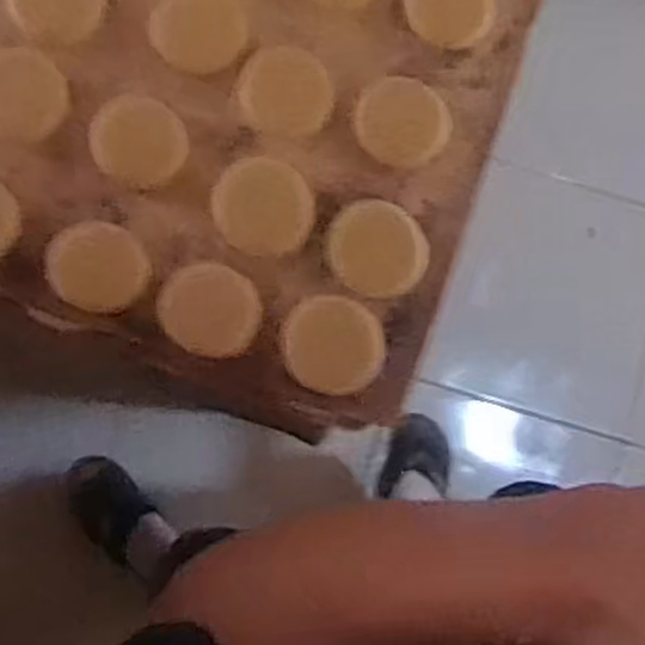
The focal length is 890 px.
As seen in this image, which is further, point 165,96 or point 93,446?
point 93,446

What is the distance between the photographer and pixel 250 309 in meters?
0.521

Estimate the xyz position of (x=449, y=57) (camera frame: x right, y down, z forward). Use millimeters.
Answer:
(78, -163, 542)

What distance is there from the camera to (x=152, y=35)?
1.748 ft

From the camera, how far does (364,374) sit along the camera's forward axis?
1.675 ft

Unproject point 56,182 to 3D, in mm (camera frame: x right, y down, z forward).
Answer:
(-154, -82, 517)

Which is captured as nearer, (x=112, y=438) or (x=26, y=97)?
(x=26, y=97)

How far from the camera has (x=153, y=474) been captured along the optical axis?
54.30 inches

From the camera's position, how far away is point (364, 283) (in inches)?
20.48

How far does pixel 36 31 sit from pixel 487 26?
273mm

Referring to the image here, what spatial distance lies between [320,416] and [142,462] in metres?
0.909

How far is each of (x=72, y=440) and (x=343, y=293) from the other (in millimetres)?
973

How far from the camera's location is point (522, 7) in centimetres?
55.4

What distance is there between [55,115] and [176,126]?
0.070 m

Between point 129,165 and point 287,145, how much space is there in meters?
0.093

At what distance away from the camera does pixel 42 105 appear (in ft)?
1.705

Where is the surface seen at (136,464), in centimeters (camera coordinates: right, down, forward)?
(-28.4, 21.6, 137.7)

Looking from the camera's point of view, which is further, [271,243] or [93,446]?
[93,446]

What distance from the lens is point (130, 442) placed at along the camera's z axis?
137.6 cm

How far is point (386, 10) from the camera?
0.543 metres

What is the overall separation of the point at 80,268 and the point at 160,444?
0.892 m
